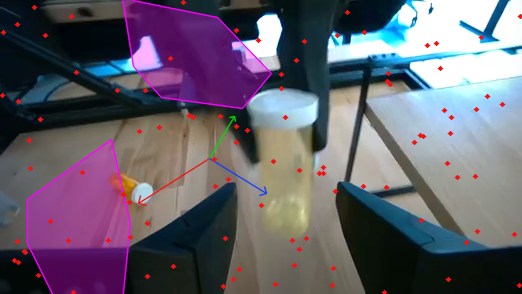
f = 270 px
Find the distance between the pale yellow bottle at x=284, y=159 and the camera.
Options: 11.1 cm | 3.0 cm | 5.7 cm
11.1 cm
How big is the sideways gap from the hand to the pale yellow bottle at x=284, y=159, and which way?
Left 0.3 cm
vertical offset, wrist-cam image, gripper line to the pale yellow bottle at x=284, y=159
Up 1.2 cm
